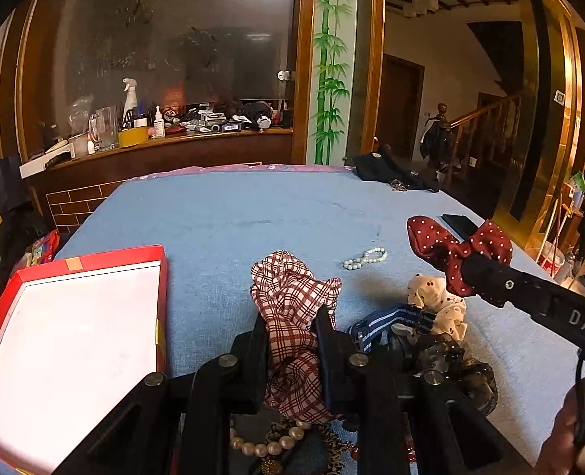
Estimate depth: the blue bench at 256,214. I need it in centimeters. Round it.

About 41 cm.

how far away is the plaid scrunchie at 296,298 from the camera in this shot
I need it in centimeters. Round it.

Its depth is about 11 cm.

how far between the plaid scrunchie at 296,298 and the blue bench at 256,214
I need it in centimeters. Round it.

Roughly 31 cm in a straight line.

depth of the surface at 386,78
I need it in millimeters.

I'd estimate 3635 mm.

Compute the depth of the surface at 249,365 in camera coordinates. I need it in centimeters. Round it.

8 cm.

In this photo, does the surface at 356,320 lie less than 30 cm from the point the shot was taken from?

yes

